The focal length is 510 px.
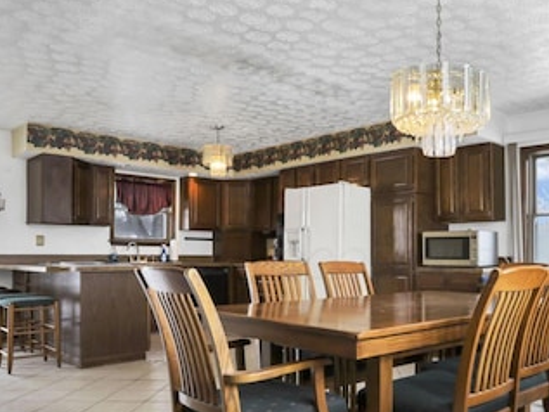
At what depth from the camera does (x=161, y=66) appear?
4.32 metres

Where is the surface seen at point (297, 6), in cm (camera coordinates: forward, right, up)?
(310, 16, 114)

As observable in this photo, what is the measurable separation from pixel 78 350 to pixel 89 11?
113 inches

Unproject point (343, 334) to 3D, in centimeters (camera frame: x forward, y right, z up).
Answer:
(167, 24, -44)

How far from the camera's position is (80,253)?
23.3 feet

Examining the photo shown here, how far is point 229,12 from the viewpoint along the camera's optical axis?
3275 millimetres

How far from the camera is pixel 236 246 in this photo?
26.2 feet

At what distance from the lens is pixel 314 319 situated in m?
2.00

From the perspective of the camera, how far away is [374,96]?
466 centimetres

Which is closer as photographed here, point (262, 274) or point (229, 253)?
point (262, 274)

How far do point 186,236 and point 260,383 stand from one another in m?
6.10

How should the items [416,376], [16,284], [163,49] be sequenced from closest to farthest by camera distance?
1. [416,376]
2. [163,49]
3. [16,284]

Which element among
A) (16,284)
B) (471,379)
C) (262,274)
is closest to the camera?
(471,379)

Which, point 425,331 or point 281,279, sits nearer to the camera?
point 425,331

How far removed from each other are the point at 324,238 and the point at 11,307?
290cm

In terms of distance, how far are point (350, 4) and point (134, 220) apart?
5.51m

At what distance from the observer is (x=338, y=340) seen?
171cm

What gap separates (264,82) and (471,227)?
254 centimetres

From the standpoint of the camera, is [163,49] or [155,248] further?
[155,248]

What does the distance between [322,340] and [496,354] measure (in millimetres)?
646

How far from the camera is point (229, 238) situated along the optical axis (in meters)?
7.99

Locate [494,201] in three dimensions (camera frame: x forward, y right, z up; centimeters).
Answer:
(470, 216, 5)

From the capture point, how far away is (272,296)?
3.06 meters
